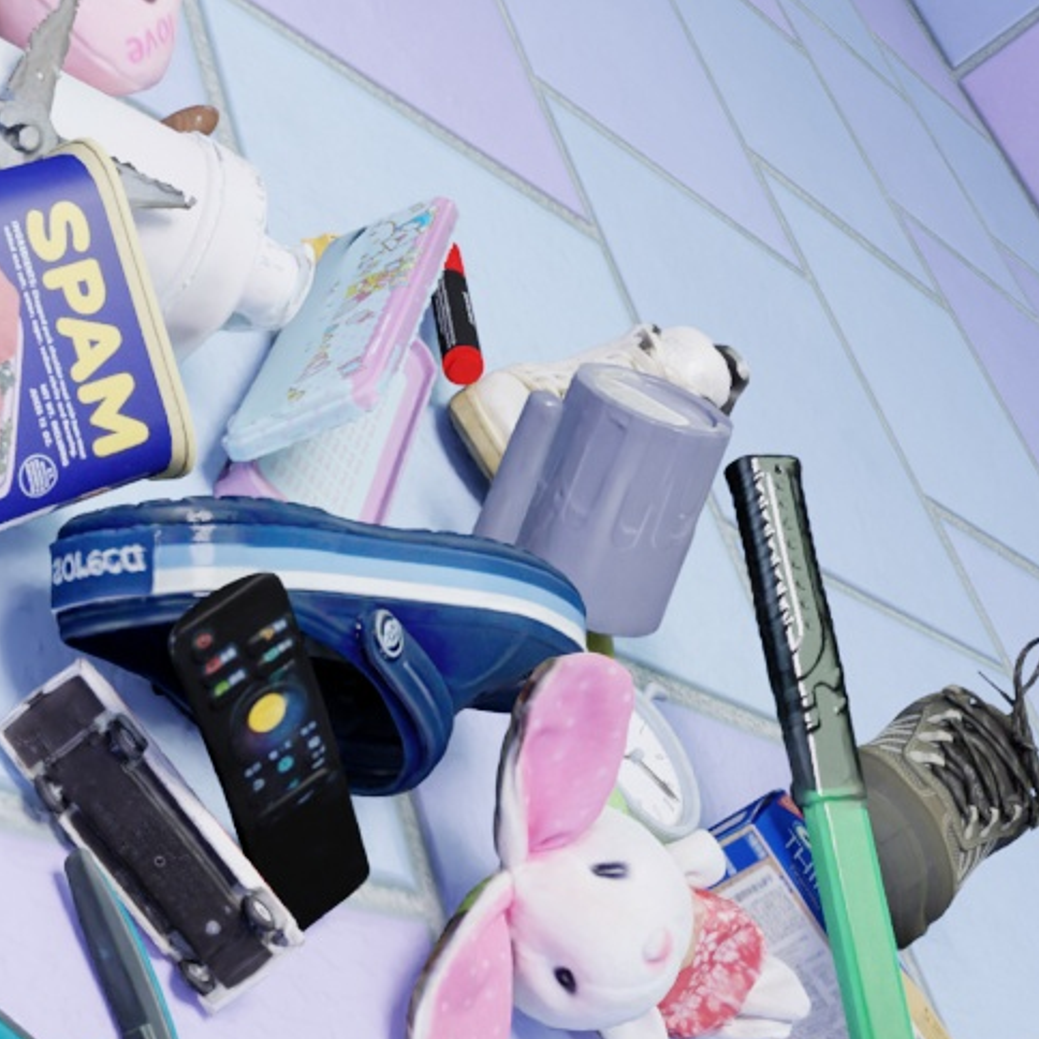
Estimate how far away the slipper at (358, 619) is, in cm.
69.1
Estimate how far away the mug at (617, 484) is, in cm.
90.4
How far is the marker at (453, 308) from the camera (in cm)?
102.0
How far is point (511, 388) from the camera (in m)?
0.990
